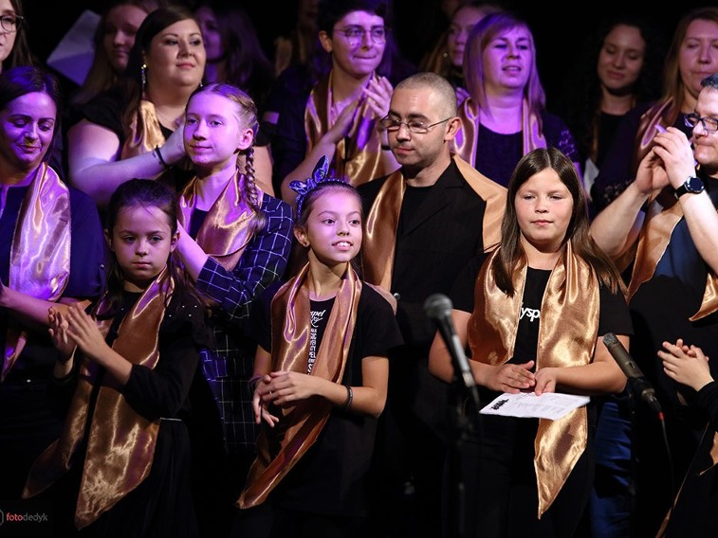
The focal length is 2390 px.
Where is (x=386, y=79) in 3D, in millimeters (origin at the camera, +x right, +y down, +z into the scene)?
(119, -825, 10343)

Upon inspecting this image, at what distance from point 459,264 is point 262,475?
5.14ft

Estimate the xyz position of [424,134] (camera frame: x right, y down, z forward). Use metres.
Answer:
(0.25, -0.51, 9.11)

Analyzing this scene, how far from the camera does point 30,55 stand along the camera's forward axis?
32.9 ft

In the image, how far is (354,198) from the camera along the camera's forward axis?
8211mm

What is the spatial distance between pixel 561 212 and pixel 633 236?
4.96 ft

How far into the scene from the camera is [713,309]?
832 cm

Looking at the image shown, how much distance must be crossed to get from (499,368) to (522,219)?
2.11ft

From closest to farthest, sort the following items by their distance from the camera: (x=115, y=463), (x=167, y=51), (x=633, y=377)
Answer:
(x=633, y=377), (x=115, y=463), (x=167, y=51)

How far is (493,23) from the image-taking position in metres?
10.4

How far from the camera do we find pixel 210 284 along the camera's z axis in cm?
844

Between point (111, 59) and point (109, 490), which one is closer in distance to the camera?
point (109, 490)

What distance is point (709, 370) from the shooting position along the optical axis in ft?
26.4

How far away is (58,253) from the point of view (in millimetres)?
8589

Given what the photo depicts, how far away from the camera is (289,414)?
25.6ft

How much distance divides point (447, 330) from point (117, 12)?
5.30 metres

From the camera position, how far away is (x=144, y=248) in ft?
26.4

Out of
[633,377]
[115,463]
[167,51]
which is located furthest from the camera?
[167,51]

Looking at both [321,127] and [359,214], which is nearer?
[359,214]

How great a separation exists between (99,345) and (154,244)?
61cm

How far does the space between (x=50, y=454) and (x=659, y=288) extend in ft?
7.52

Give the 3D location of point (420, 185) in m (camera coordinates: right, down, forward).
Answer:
(0.24, -0.33, 9.28)

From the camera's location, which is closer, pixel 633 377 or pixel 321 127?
pixel 633 377
